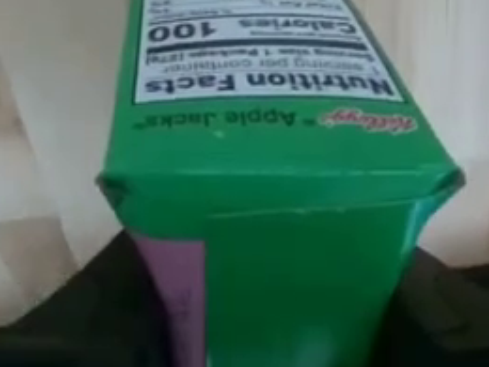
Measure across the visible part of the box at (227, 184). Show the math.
Actual size ≈ 3.8 cm
Edge pixels: (106, 164), (427, 218)
Apparent size = √((427 − 106)² + (218 − 164)²) = 326 px
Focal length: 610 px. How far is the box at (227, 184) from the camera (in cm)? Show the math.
Depth = focal length × actual size ÷ apparent size = 610 × 3.8 ÷ 326 = 7.1 cm
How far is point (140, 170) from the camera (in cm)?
7.0
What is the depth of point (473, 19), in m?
0.192
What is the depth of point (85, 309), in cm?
6.4
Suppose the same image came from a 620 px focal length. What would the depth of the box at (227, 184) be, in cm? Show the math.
Depth = focal length × actual size ÷ apparent size = 620 × 3.8 ÷ 326 = 7.2 cm
